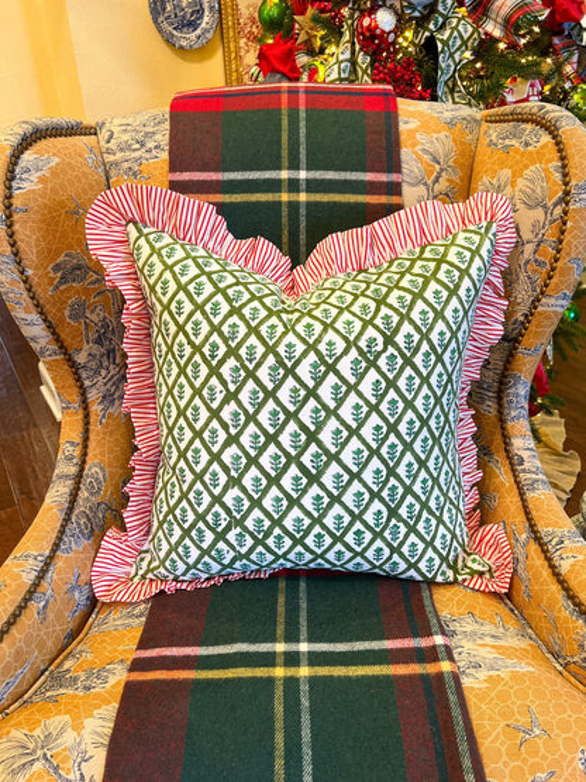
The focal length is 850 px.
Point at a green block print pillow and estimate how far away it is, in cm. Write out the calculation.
Pixel: (299, 410)
Opposite edges: (88, 233), (506, 545)
Apparent size = sqrt((506 - 88)**2 + (545 - 233)**2) = 522 px
Real size ~ 70.1 cm
Depth = focal length * real size / apparent size = 850 * 70.1 / 522 = 114.1 cm
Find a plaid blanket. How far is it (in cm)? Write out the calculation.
Pixel: (293, 686)
Opposite edges: (124, 692), (459, 684)
Apparent size = sqrt((459 - 124)**2 + (692 - 684)**2) = 335 px
Real size ~ 41.9 cm
Depth = focal length * real size / apparent size = 850 * 41.9 / 335 = 106.3 cm
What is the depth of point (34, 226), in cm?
126.0
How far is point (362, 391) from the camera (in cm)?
111.5
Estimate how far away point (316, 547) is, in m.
1.14
